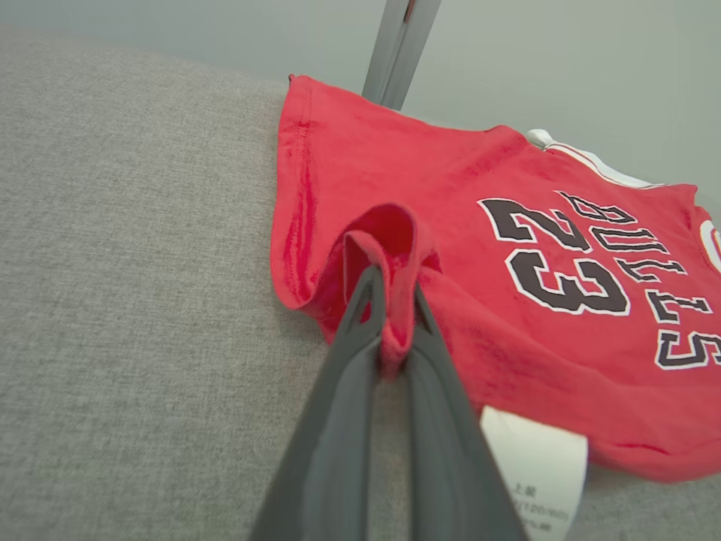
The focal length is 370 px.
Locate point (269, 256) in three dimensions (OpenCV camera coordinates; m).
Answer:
(-0.042, -0.007, 0.172)

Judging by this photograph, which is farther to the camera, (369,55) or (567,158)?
(369,55)

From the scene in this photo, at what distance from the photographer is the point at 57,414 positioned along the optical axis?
113mm

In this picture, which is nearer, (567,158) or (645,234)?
(645,234)

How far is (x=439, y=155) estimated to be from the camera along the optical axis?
0.28 metres

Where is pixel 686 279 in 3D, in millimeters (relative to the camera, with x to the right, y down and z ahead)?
(244, 7, 259)

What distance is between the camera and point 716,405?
18.0 centimetres

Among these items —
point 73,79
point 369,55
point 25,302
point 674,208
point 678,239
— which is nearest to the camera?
point 25,302

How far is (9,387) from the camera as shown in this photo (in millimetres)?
113

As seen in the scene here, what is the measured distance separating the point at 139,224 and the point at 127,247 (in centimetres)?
1.4

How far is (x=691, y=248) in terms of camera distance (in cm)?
30.2

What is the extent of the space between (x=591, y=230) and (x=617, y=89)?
56.8 centimetres

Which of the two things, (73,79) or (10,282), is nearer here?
(10,282)

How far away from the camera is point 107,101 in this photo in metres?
0.22

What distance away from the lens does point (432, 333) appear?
3.18 inches

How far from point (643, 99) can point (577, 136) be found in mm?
129

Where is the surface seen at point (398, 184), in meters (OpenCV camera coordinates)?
(0.025, -0.056, 0.236)

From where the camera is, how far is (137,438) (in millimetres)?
115

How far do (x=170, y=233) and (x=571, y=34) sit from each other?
69.6cm

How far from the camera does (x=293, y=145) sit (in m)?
0.22

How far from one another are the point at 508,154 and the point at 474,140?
33 mm

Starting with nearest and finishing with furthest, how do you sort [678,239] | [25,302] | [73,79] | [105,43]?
1. [25,302]
2. [73,79]
3. [105,43]
4. [678,239]

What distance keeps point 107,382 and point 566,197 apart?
12.71 inches
